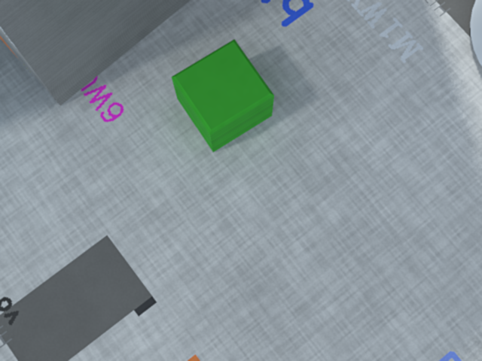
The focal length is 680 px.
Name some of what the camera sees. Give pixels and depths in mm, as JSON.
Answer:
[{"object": "block", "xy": [224, 95], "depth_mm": 294}]

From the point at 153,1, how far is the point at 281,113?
78 millimetres

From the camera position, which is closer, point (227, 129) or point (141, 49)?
point (227, 129)

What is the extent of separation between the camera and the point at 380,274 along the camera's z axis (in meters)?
0.304

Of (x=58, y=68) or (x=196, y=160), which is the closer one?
(x=58, y=68)

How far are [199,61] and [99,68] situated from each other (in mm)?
55

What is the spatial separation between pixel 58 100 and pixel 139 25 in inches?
2.04

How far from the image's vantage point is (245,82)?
11.62 inches

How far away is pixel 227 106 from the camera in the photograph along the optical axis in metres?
0.293

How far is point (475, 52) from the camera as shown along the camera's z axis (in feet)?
1.066

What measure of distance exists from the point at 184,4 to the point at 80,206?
0.111 meters

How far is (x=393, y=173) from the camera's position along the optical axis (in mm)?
315

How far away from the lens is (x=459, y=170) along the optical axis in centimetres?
31.6

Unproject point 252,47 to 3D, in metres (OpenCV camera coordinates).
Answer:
(0.006, -0.065, 0.331)

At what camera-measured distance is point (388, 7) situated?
336 mm

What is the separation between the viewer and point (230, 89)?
0.294 m

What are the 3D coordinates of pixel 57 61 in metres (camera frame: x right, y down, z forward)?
(-0.078, -0.051, 0.291)
